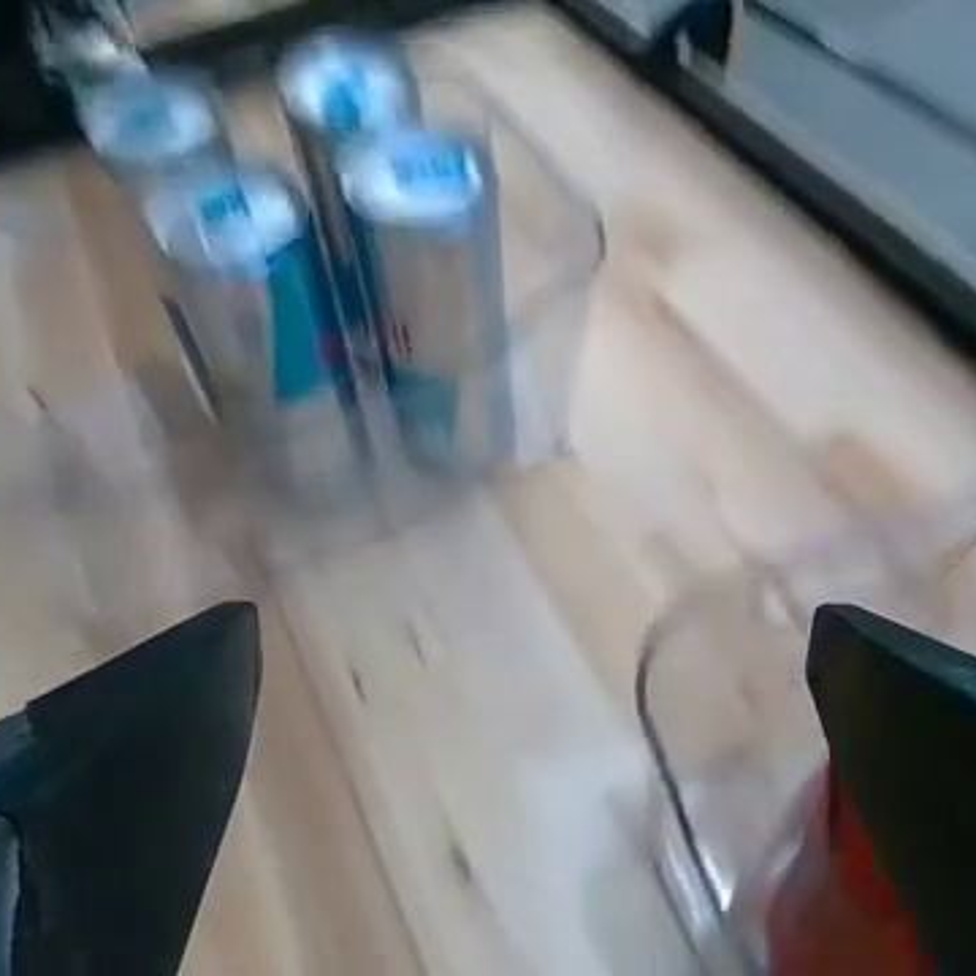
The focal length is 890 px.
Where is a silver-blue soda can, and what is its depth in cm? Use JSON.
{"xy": [231, 218], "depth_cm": 29.6}
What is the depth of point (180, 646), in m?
0.09
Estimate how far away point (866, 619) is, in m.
0.10
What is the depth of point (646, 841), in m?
0.29
